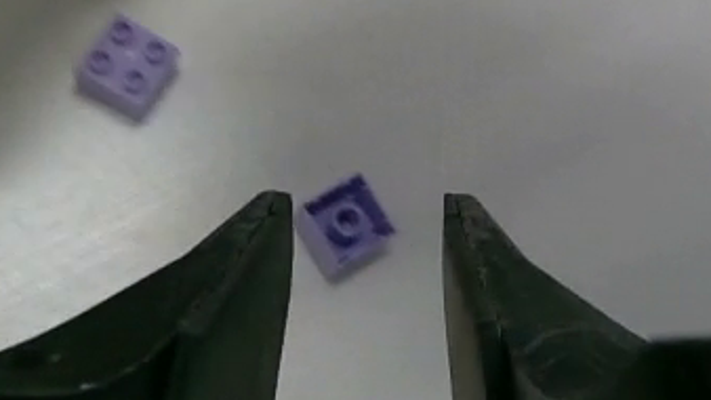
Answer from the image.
**To get the small square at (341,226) over to the purple brick at (127,68), would it have to go right or left in the image?**
Left.

**What vertical direction in the picture is the purple brick at (127,68) from the small square, up or down?**
Up.

**Is it true that advancing the gripper 0.18 m would make its fingertips undershoot the small square?**
No.

